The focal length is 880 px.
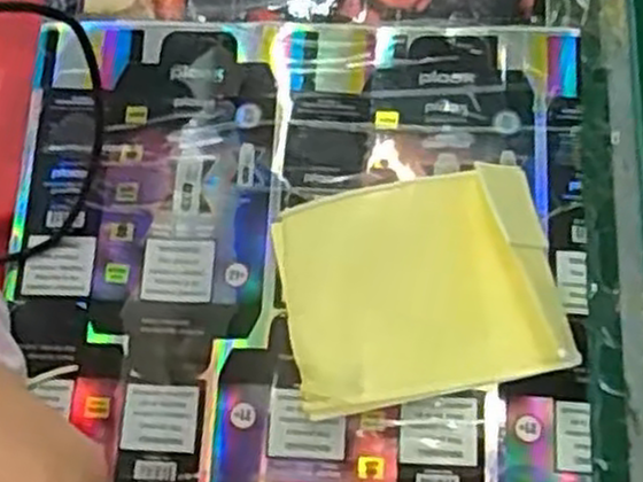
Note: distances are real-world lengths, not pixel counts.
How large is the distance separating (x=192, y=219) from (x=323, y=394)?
0.128 m

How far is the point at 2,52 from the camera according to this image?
0.815 meters

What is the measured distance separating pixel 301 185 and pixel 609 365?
0.633 feet

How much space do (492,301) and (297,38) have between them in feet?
0.648

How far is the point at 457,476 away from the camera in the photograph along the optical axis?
17.58 inches

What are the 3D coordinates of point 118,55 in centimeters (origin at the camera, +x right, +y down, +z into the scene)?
(-12.4, -11.3, 54.0)

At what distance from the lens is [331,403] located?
44.9cm

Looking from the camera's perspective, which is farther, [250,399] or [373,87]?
[373,87]

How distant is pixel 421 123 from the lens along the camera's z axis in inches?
19.80

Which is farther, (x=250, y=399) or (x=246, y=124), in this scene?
(x=246, y=124)

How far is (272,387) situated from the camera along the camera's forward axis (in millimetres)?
464

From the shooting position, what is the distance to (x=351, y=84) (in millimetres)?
516

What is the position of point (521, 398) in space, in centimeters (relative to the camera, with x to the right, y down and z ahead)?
(10.3, 8.1, 45.1)

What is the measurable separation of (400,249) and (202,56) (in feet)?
0.564

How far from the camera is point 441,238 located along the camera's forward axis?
0.458m

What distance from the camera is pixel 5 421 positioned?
0.722 ft

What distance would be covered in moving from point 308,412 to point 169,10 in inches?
10.14

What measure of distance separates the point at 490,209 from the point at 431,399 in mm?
104

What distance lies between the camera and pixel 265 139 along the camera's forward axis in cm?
50.7

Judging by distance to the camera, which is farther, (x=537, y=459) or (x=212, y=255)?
(x=212, y=255)

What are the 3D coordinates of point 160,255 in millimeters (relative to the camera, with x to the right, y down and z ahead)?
(-90, 8, 495)
